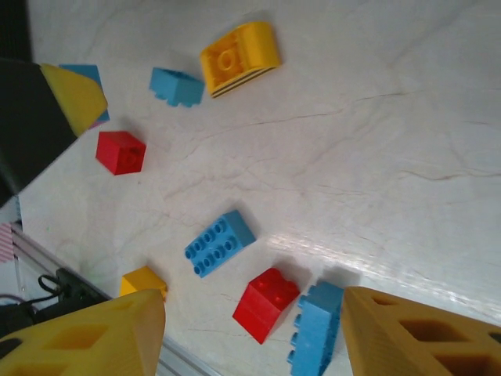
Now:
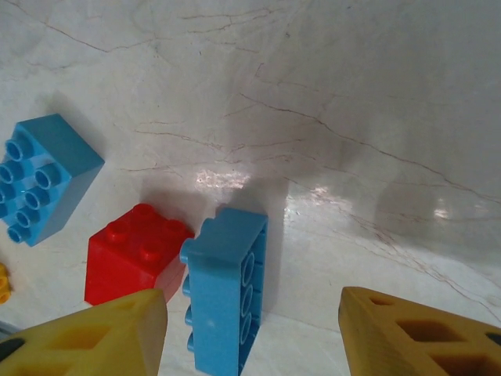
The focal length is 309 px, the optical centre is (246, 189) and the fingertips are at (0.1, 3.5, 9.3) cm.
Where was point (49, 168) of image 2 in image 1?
[233, 240]
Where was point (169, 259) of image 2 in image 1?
[287, 303]
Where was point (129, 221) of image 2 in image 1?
[267, 277]
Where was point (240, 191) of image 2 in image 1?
[333, 274]
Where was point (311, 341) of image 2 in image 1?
out of view
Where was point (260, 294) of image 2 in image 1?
[334, 339]
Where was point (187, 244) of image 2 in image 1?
[302, 297]
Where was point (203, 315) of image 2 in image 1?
[304, 339]
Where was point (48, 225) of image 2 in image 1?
[214, 268]
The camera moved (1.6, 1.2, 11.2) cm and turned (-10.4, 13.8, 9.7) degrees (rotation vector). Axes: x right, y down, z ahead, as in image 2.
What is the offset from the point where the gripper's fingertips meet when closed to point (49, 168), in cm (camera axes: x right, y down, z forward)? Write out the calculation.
Match in image 1: (233, 240)
Lens distortion: small
With the camera's turn undone = (233, 240) rotated by (10.4, -13.8, -9.7) degrees = (161, 192)
Shift in x = 161 - 49 = 112 px
Pixels from centre = 161 - 246 = -85 px
Depth = (focal length × move right - pixels from centre × move ahead) / shift = (309 × 1.6 - (-85) × 11.2) / 112 = (494.4 - (-952)) / 112 = 1446.4 / 112 = 12.9 cm
Right of the camera = (x - centre x) × depth / focal length = (49 - 246) × 12.9 / 309 = -8.2 cm
Down from the camera = (y - centre y) × depth / focal length = (168 - 189) × 12.9 / 309 = -0.9 cm
From the fingertips = (right, down, depth) - fingertips = (-8.2, -0.9, 12.9) - (0.1, 3.5, 9.3) = (-8.3, -4.4, 3.6) cm
Between the fingers? no
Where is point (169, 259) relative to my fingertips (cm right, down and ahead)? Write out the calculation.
Match in image 1: (287, 303)
Lens distortion: small
With the camera's turn undone = (287, 303) rotated by (10.4, -13.8, -9.7) degrees = (225, 240)
Shift in x = 225 - 169 = 56 px
Pixels from centre = 225 - 246 = -21 px
Depth = (focal length × move right - pixels from centre × move ahead) / shift = (309 × 1.6 - (-21) × 11.2) / 56 = (494.4 - (-235.2)) / 56 = 729.6 / 56 = 13.0 cm
Right of the camera = (x - centre x) × depth / focal length = (169 - 246) × 13.0 / 309 = -3.2 cm
Down from the camera = (y - centre y) × depth / focal length = (259 - 189) × 13.0 / 309 = 2.9 cm
From the fingertips = (right, down, depth) - fingertips = (-3.2, 2.9, 13.0) - (0.1, 3.5, 9.3) = (-3.3, -0.6, 3.7) cm
Between the fingers? no
